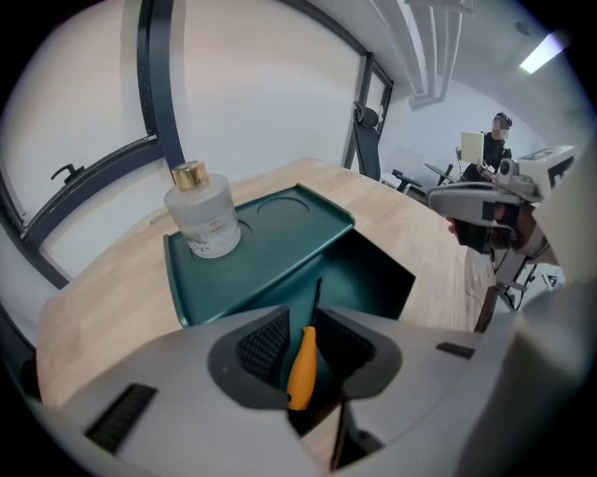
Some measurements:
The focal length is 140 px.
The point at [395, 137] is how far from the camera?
That's 1.742 m.
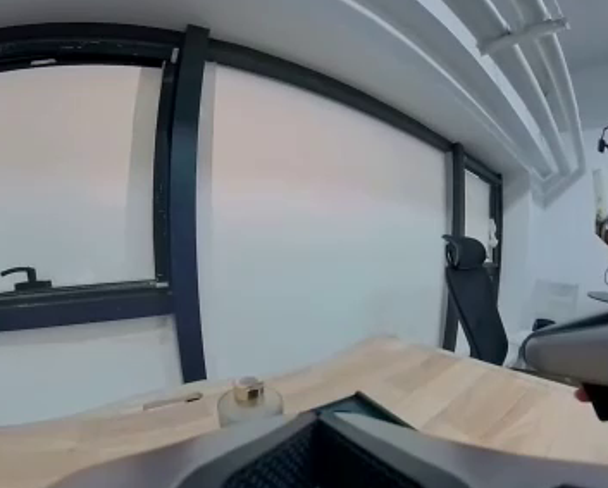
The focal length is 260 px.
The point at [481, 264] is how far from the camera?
That's 1.171 m.
